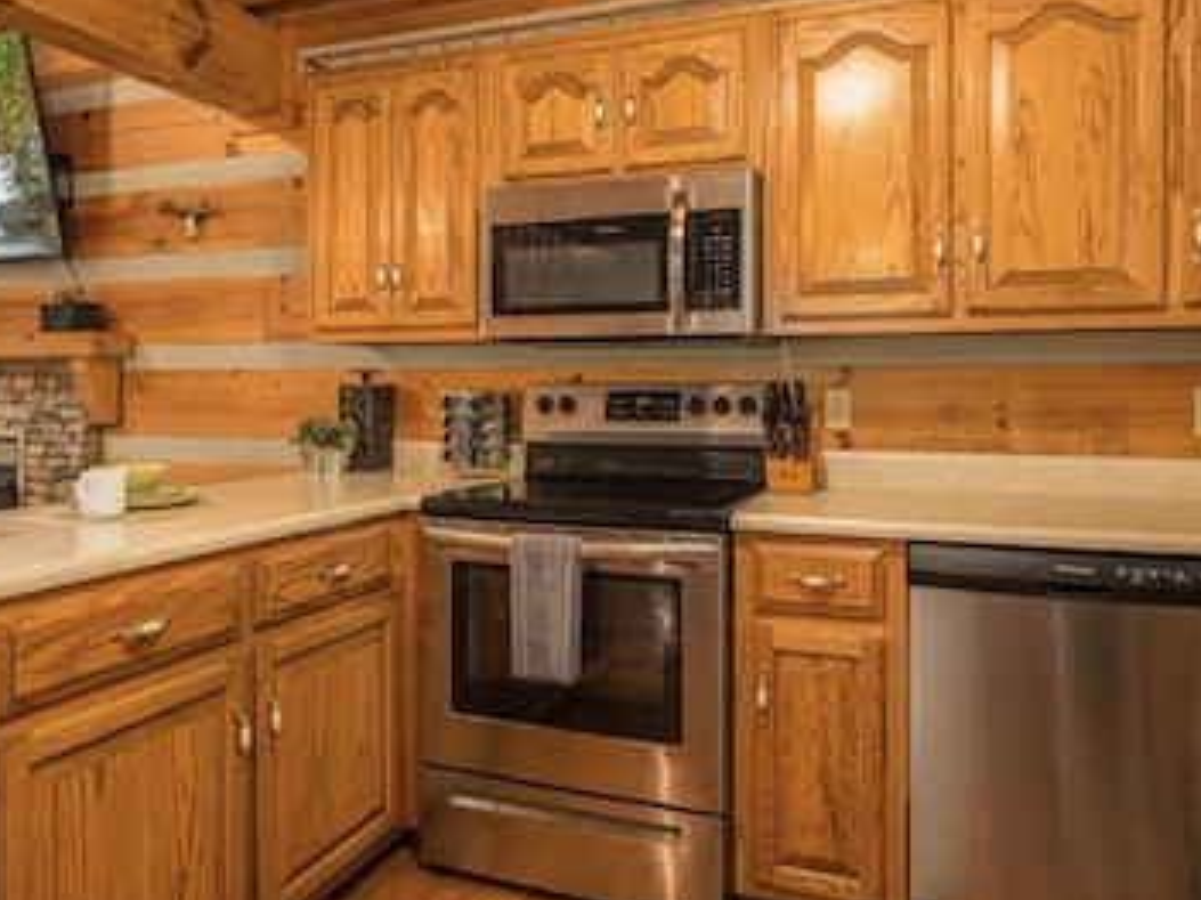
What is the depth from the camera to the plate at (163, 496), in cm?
214.6
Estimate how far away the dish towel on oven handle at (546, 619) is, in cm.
216.0
